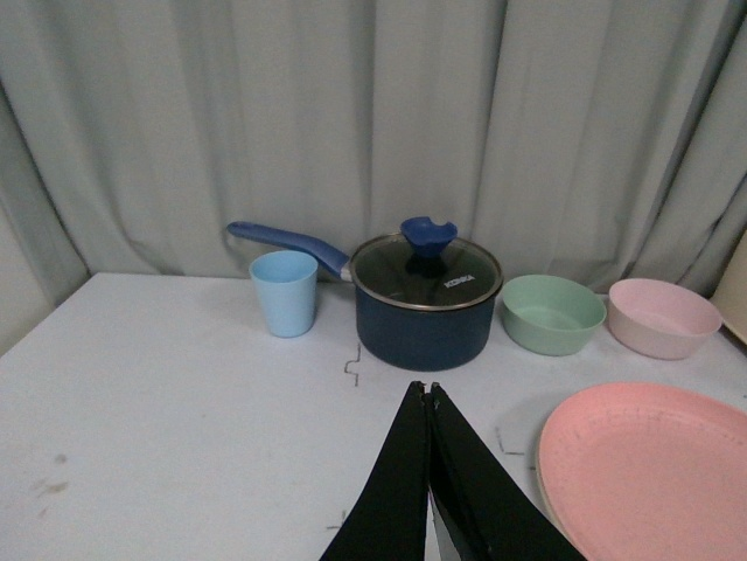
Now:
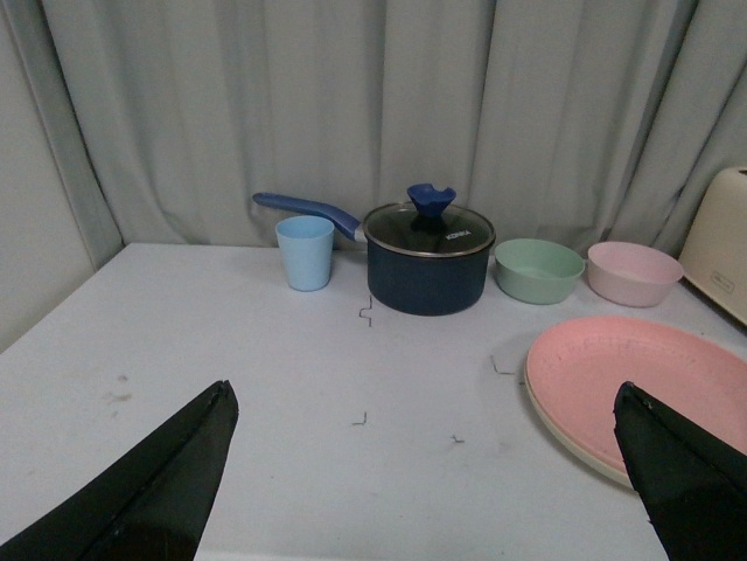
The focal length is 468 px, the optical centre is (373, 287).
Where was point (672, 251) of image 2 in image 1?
[705, 287]
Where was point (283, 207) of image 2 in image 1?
[261, 240]
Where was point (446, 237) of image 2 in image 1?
[445, 285]
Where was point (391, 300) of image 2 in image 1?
[382, 352]
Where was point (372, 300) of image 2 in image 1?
[361, 350]
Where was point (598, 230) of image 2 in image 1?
[620, 264]
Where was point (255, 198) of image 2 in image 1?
[229, 228]
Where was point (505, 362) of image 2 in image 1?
[513, 438]
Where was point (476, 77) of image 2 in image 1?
[483, 94]
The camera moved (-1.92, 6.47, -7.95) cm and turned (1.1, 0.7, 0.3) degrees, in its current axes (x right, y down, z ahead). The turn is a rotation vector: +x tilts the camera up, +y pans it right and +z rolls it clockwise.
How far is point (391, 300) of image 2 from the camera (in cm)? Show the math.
Match in image 1: (382, 352)
Lens distortion: small
Without the rotation = (382, 352) rotated by (-1.1, -0.7, -0.3) degrees = (377, 361)
Parallax in y = 361 − 300 = 61 px
Pixels from centre = 361 − 287 = 74 px
Depth = (focal length × move down − pixels from centre × move ahead) ÷ parallax = (468 × 6.47 − 74 × (-7.95)) ÷ 61 = (3027.96 − (-588.3)) ÷ 61 = 3616.26 ÷ 61 = 59.3 cm
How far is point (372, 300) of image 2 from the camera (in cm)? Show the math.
Match in image 1: (361, 350)
Lens distortion: small
Without the rotation = (361, 350) rotated by (-1.1, -0.7, -0.3) degrees = (356, 359)
Parallax in y = 359 − 300 = 59 px
Pixels from centre = 359 − 287 = 72 px
Depth = (focal length × move down − pixels from centre × move ahead) ÷ parallax = (468 × 6.47 − 72 × (-7.95)) ÷ 59 = (3027.96 − (-572.4)) ÷ 59 = 3600.36 ÷ 59 = 61.0 cm
